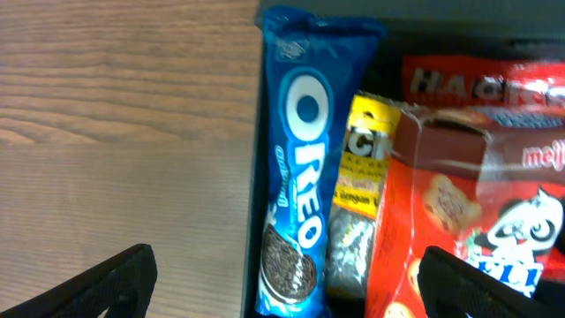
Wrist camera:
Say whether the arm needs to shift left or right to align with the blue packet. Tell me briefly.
Right, as far as I can tell.
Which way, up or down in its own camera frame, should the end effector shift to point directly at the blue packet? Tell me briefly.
Up, as the camera sees it.
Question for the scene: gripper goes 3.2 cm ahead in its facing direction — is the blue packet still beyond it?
yes
